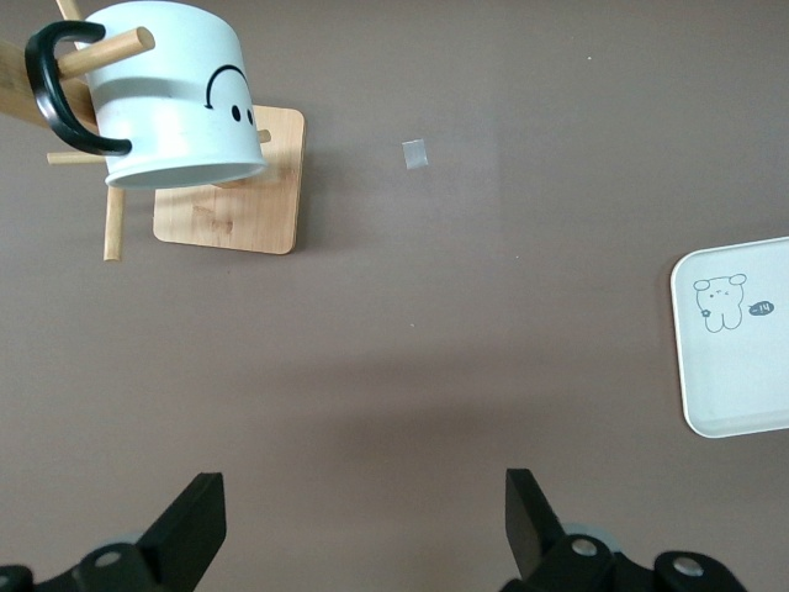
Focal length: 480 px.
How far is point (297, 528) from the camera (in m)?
0.58
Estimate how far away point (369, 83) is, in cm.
52.8
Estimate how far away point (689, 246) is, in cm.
53.5
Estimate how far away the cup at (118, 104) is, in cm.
25.6
